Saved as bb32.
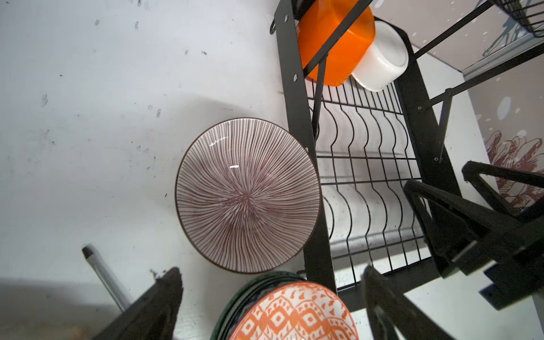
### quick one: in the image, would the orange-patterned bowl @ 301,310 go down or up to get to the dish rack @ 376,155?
up

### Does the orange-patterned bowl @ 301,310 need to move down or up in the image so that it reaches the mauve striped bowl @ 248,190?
up

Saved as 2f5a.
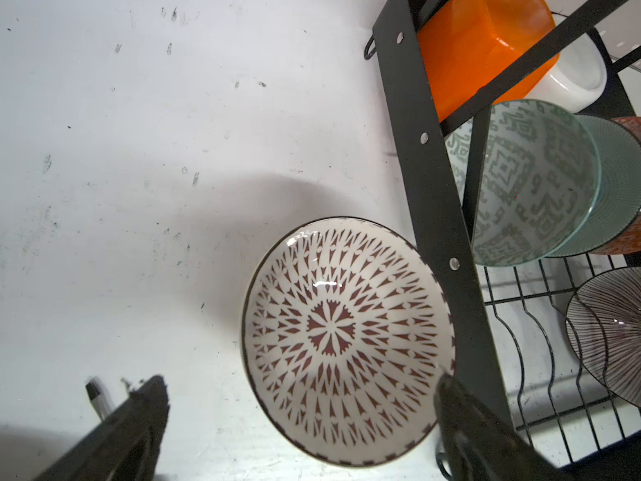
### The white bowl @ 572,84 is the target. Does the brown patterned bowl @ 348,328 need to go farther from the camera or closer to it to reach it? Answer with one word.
farther

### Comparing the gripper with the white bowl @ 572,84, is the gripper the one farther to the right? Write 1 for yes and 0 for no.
0

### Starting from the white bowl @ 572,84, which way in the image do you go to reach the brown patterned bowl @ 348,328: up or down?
down

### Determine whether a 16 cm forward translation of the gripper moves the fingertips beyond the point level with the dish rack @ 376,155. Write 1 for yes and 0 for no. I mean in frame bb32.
0

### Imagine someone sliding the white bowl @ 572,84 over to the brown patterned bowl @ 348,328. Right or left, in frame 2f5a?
left

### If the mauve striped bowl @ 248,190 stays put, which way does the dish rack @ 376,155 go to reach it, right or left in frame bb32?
left

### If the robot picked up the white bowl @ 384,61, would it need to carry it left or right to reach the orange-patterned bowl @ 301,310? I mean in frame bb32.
left

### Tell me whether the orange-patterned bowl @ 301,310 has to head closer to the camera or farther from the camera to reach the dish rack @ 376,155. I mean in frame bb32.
farther

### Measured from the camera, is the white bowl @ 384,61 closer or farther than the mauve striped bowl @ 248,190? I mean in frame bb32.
farther

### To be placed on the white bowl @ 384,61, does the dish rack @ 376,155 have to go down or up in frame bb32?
up

